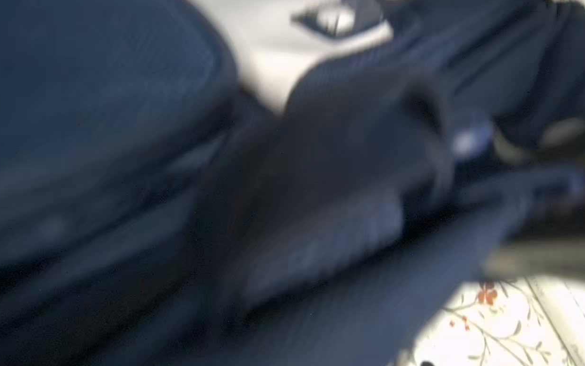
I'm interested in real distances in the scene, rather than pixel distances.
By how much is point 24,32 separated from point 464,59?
0.444ft

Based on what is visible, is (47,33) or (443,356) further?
(443,356)

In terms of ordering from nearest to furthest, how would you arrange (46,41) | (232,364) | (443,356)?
(232,364)
(46,41)
(443,356)

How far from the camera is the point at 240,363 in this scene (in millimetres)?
46

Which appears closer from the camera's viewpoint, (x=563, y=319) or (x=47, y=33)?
(x=47, y=33)

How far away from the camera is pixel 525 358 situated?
179 millimetres

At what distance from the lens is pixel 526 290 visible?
197mm

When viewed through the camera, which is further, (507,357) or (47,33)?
(507,357)

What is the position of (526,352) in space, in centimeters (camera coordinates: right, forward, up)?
(14.9, 18.0, -10.1)

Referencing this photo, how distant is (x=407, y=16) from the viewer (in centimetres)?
12.0

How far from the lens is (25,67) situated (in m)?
0.08

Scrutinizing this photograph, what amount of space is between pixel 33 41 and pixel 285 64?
6.1cm

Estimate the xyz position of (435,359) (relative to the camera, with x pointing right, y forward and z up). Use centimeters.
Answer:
(8.4, 17.2, -9.7)

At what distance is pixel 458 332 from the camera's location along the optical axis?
17.9 cm

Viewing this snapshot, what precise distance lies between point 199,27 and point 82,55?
0.096 feet

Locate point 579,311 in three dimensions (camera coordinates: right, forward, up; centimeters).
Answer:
(20.3, 19.6, -8.5)

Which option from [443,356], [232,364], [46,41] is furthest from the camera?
[443,356]

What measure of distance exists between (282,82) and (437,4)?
0.08m

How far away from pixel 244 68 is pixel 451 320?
17.8 centimetres

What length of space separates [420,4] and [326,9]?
0.04 m

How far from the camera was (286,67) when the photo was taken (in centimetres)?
10.0

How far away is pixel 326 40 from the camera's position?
4.39 inches

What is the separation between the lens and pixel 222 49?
93mm
